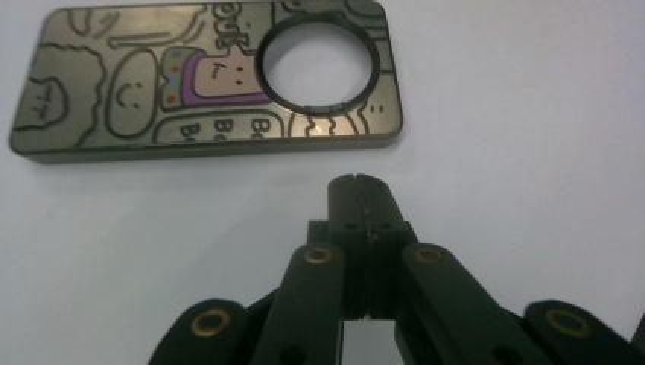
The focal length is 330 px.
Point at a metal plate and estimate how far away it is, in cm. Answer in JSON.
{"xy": [128, 98], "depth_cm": 14.5}
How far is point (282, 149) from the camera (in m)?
0.148
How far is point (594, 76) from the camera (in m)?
0.165
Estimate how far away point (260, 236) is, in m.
0.137
